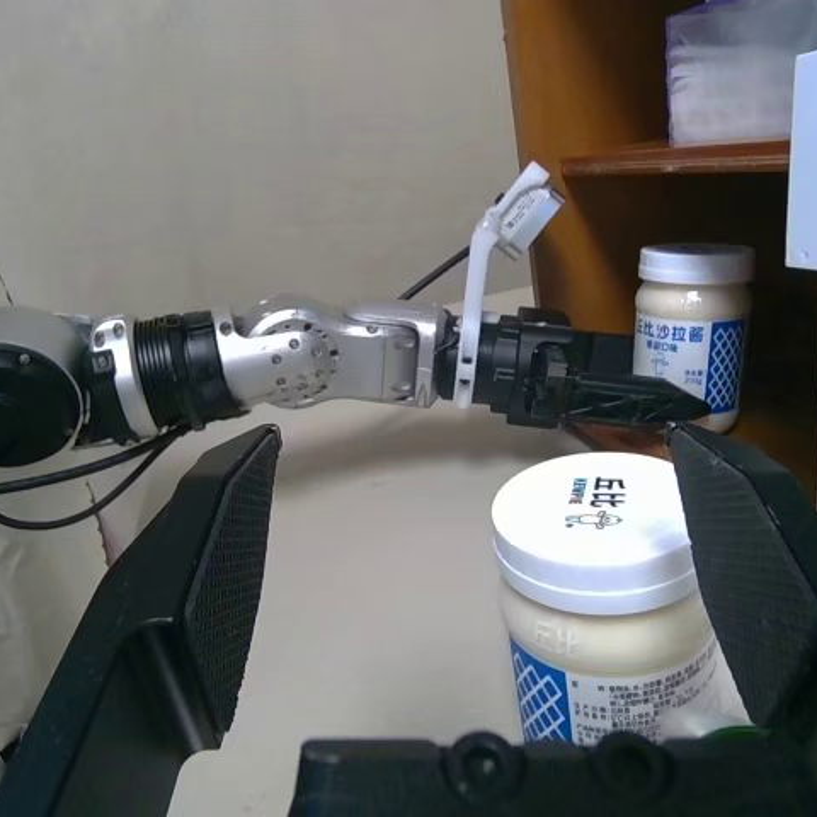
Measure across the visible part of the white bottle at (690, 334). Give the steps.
Real size ≈ 4.8 cm
Edge pixels: (637, 328), (744, 340)
Size in pixels = √((744 − 637)² + (340 − 328)²) = 108 px
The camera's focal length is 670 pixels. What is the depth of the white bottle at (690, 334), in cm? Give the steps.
Depth = focal length × real size / size in pixels = 670 × 4.8 / 108 = 29.8 cm
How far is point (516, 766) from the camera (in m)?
0.060
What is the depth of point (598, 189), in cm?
35.4
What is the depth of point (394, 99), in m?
0.861
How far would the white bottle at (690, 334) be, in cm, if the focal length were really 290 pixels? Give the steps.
Depth = focal length × real size / size in pixels = 290 × 4.8 / 108 = 12.9 cm
